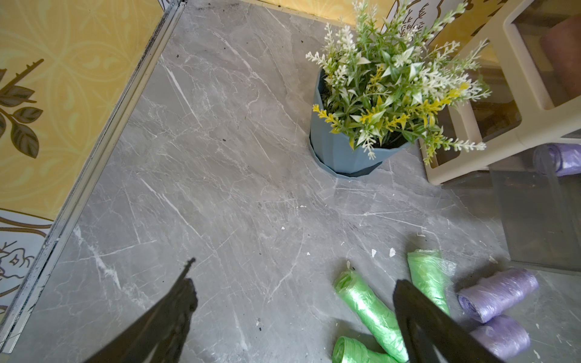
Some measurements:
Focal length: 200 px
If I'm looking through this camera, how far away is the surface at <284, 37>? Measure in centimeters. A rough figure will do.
41 cm
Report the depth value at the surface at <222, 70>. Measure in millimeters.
372 mm
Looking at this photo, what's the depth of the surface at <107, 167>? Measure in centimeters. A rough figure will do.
30 cm
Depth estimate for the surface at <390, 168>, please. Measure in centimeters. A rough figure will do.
35 cm
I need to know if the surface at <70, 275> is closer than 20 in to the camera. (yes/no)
Yes
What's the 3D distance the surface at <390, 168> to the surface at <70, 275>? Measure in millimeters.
476 mm
